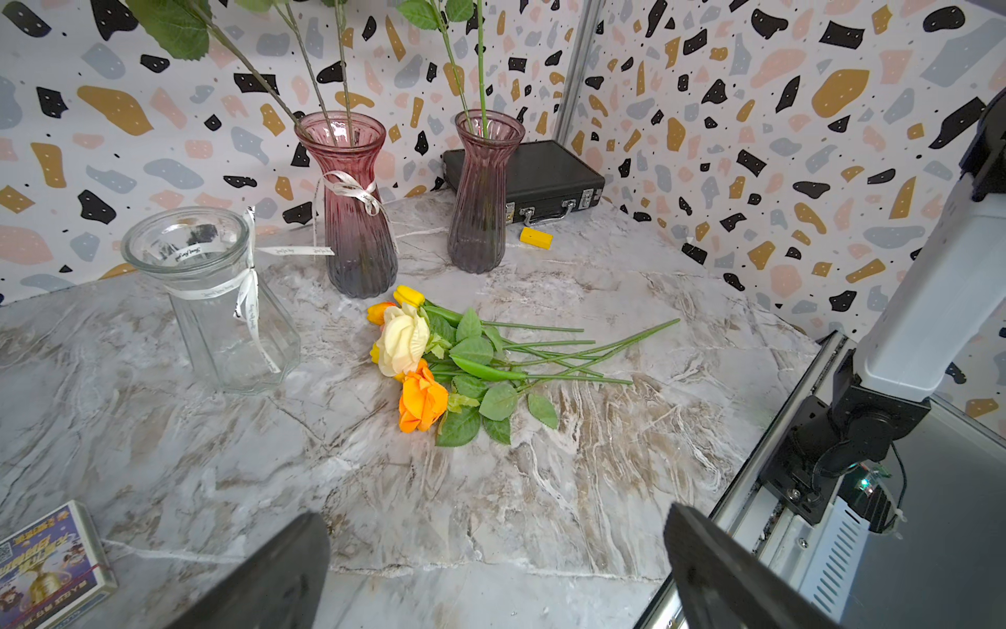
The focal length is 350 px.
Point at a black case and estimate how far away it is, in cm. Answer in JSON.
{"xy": [553, 186], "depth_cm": 70.5}
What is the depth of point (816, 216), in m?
0.634
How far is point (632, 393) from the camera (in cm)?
50.2
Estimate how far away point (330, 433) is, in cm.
40.2
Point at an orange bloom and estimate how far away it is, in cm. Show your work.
Location: (424, 396)
Edges: (401, 395), (447, 399)
Apparent span = sqrt((447 - 401)**2 + (399 - 395)**2) = 46 px
Real span ~ 5.1 cm
Distance from the camera = focal length * real span / apparent span = 350 * 5.1 / 46 = 38.8 cm
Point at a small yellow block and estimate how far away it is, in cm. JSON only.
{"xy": [532, 237], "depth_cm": 67.3}
